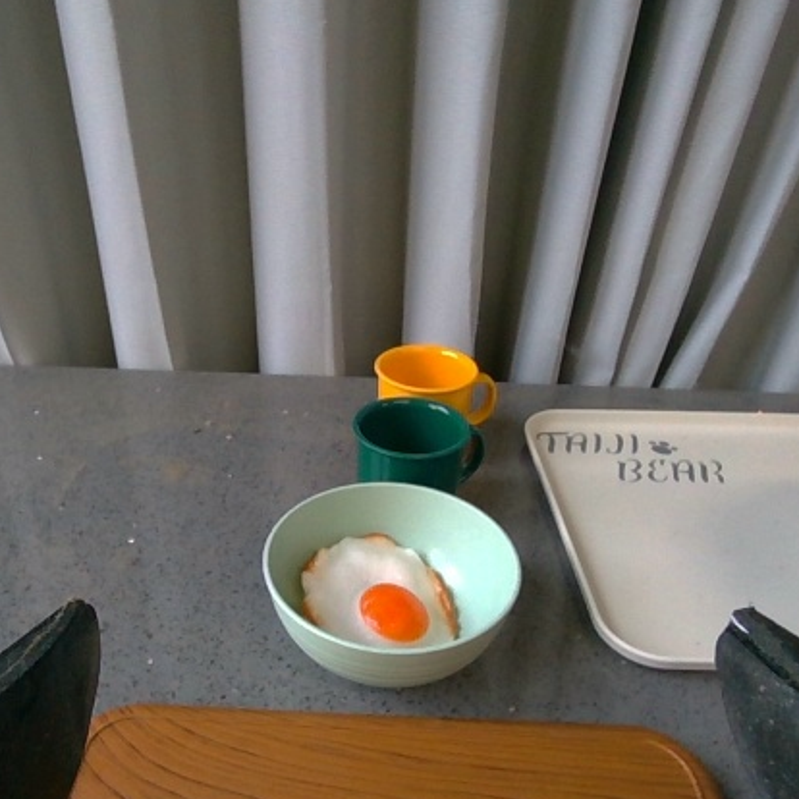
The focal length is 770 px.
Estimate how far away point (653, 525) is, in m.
0.512
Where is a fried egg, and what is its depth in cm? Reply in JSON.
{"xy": [369, 589], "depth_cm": 41.4}
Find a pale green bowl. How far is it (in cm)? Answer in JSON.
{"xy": [456, 537], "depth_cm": 43.8}
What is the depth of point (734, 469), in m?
0.571
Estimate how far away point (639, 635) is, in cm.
42.4
